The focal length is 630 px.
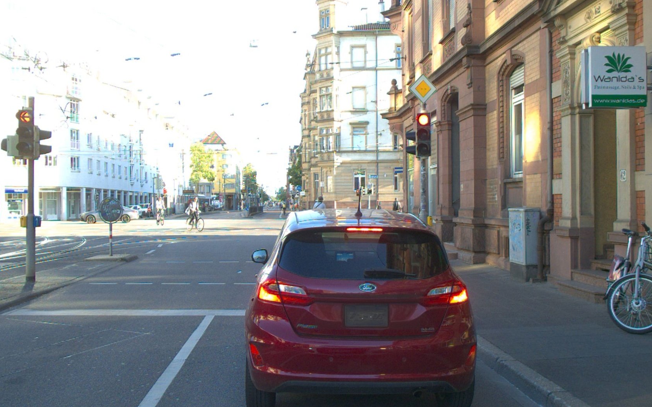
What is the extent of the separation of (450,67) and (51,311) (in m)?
10.9

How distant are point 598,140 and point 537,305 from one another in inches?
118

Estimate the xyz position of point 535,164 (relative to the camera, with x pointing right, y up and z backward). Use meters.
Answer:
(3.96, 0.70, -11.90)

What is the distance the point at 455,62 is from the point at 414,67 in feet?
17.8

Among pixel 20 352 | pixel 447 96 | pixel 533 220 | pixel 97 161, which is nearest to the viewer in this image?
pixel 20 352

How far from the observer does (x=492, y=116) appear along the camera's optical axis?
1423 centimetres

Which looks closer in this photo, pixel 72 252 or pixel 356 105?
pixel 72 252

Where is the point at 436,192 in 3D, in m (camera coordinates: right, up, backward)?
(3.52, 0.34, -20.00)

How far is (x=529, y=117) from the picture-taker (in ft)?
39.8

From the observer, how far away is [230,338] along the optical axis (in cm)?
722

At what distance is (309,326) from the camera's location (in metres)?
4.16

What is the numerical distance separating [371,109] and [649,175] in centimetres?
5537

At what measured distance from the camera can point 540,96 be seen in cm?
1156

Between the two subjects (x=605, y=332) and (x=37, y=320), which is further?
(x=37, y=320)

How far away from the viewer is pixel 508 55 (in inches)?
517

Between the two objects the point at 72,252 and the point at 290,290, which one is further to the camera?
the point at 72,252

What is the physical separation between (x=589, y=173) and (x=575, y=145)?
479mm

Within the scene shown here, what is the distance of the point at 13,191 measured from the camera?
6239 cm

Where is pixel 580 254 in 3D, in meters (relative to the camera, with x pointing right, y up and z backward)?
(4.11, -0.79, -10.13)

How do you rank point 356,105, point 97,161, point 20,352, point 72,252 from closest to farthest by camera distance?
point 20,352 < point 72,252 < point 356,105 < point 97,161

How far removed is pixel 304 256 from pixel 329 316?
18.7 inches

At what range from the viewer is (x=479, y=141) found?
14.6 m

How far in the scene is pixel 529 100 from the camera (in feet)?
39.4
